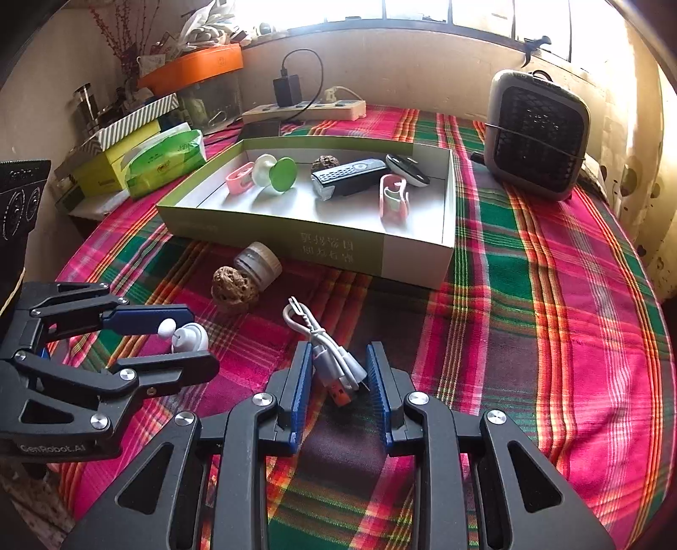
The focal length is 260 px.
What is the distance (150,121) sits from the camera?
0.348 meters

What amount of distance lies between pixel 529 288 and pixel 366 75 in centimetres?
56.1

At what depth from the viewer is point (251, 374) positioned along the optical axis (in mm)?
127

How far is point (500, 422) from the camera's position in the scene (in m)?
0.060

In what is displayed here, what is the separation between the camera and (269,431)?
68 mm

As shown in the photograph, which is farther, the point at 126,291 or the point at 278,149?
the point at 278,149

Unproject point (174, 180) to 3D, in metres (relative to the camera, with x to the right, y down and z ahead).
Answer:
(-0.241, -0.154, 0.312)

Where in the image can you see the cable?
[326, 351]

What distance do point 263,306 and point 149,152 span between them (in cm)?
34.8

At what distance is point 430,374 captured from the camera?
0.120 meters

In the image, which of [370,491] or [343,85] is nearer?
[370,491]

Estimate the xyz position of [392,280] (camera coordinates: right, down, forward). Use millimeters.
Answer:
(34, -2, 157)

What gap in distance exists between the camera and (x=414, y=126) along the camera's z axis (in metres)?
0.362

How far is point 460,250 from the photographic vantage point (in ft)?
0.564

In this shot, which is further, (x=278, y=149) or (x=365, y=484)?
(x=278, y=149)

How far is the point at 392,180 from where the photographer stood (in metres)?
0.206

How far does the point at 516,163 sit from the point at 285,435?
0.987 feet

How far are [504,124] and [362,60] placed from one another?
0.420 meters
